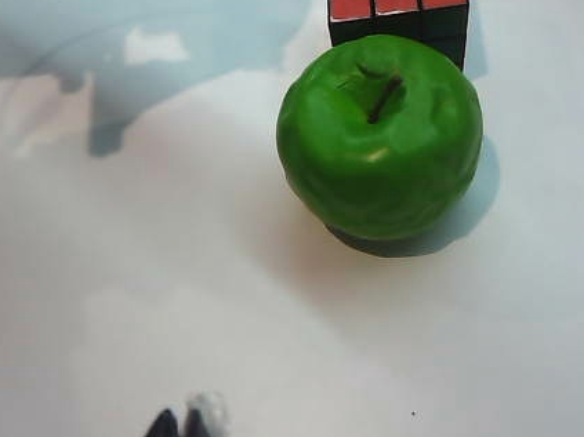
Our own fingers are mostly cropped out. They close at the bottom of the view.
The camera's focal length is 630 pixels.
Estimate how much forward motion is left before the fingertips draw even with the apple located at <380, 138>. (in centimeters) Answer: About 13.6 cm
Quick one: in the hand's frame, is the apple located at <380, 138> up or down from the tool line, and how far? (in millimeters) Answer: 23 mm down
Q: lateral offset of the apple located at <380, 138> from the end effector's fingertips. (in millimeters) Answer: 55 mm to the right
